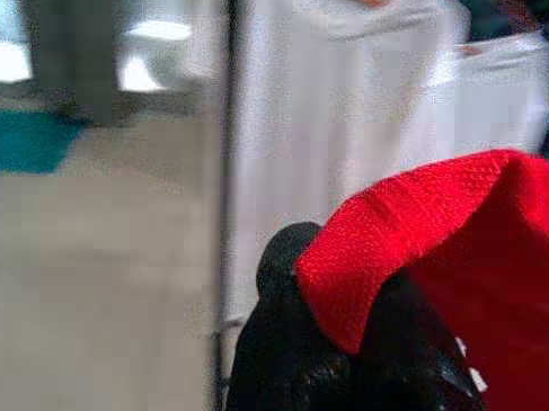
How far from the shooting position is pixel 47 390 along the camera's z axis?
87.0 centimetres

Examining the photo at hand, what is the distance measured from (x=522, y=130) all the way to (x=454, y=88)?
106 millimetres

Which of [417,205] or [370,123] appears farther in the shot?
[370,123]

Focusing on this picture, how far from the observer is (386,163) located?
0.565 meters

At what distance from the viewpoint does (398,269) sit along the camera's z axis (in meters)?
0.063

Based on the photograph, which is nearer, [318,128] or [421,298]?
[421,298]

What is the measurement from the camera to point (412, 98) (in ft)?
1.680

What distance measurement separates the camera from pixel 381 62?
1.726ft

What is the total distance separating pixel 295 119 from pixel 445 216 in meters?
0.594

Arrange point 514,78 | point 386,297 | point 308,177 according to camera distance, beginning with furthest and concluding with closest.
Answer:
point 308,177, point 514,78, point 386,297

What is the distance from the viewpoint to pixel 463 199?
67mm

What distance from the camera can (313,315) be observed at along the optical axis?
0.199 ft

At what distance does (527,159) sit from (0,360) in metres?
1.042

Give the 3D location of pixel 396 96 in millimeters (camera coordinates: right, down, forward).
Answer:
(142, -127, 527)

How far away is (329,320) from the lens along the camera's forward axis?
0.060 m

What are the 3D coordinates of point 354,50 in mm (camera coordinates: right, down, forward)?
(96, -186, 546)

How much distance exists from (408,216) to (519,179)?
0.023 meters

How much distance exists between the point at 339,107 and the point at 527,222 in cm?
54.2

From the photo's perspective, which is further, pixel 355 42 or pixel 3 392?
pixel 3 392

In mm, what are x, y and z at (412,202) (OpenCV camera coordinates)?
(20, 0, 65)

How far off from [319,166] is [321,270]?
611 mm

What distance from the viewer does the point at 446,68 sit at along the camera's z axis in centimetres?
47.2

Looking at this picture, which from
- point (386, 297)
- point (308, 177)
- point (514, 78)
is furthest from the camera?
point (308, 177)
